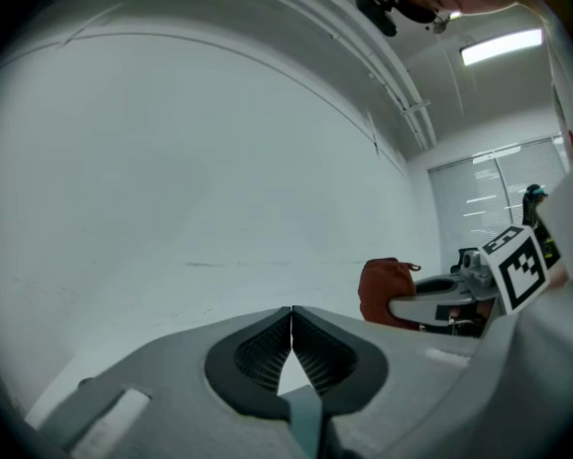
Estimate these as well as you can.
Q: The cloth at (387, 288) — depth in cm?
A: About 16.1 centimeters.
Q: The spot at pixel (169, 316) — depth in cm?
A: About 32.5 centimeters.
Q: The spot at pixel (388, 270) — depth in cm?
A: About 16.8 centimeters.
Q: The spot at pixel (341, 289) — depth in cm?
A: About 68.0 centimeters.
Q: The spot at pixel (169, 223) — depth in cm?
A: About 37.2 centimeters.
